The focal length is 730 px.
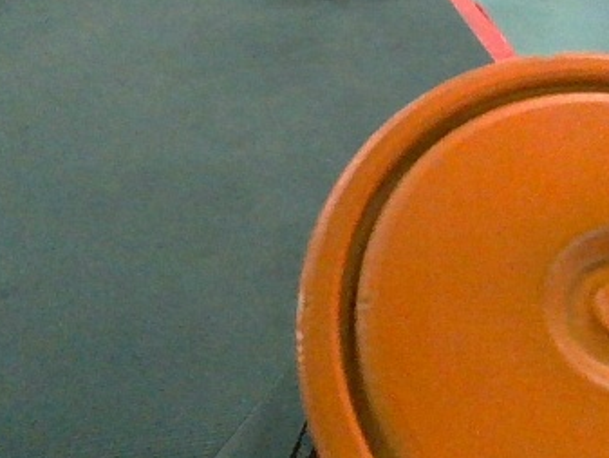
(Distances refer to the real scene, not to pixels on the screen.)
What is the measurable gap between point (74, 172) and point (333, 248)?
0.551m

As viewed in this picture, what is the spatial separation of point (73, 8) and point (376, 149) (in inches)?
37.58

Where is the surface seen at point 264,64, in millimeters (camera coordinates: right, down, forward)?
(-41, -171, 762)

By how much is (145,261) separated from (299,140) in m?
0.186

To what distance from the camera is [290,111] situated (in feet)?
2.185

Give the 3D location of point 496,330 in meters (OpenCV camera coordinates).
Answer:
(0.019, 0.010, 0.070)

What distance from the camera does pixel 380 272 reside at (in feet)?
0.228

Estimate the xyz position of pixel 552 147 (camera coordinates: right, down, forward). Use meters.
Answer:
(0.024, -0.008, 0.068)

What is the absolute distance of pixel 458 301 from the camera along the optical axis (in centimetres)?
7.0

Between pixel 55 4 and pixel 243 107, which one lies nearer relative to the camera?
pixel 243 107

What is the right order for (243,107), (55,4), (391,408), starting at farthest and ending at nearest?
(55,4) > (243,107) > (391,408)

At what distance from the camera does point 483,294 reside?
0.230 ft

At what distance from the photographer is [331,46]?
0.796 m

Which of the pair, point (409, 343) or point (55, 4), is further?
point (55, 4)

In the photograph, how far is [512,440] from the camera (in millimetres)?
68

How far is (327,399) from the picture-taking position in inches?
2.76

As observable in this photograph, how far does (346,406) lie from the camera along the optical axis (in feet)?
0.228

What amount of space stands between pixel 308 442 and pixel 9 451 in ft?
1.128

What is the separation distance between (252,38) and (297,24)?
0.223 ft

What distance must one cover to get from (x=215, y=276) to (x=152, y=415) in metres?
0.108

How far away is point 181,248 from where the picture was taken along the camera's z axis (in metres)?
0.497

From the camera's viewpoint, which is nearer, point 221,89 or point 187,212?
point 187,212

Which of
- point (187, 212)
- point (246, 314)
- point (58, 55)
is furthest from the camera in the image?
point (58, 55)
